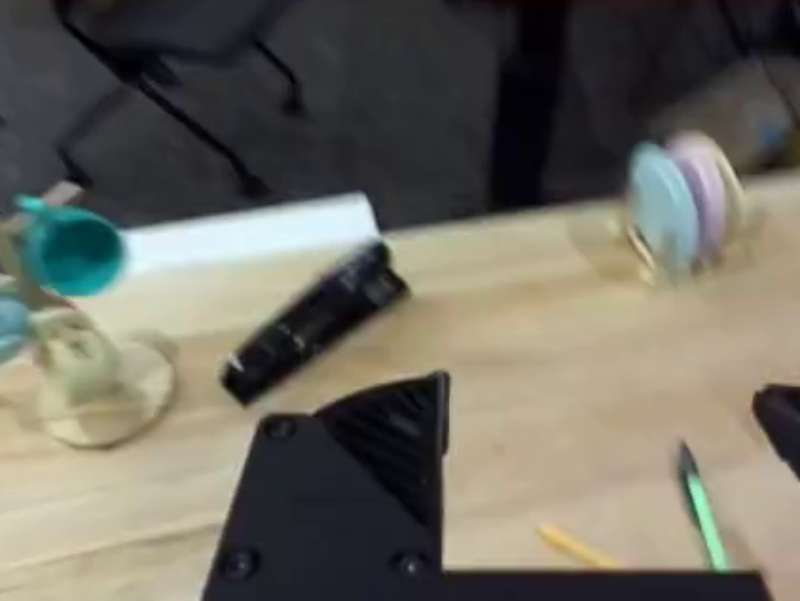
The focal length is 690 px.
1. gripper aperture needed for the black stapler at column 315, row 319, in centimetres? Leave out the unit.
5.1
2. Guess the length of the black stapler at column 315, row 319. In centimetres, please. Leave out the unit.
17.7
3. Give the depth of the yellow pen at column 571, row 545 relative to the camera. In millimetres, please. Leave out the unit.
495
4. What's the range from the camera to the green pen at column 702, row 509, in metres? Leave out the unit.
0.508
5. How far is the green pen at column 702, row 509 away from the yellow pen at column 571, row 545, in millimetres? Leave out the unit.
102
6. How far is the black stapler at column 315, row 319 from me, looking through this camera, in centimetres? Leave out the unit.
58.8
